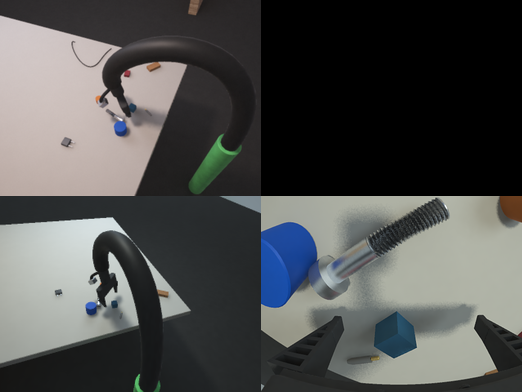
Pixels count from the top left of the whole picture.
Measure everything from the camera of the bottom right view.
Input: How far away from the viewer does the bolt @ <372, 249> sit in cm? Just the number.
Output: 8.6
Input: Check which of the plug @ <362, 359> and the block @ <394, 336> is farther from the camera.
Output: plug
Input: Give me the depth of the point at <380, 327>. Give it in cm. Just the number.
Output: 14.4
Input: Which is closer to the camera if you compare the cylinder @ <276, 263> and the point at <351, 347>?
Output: cylinder @ <276, 263>
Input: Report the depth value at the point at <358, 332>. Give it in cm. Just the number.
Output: 15.9
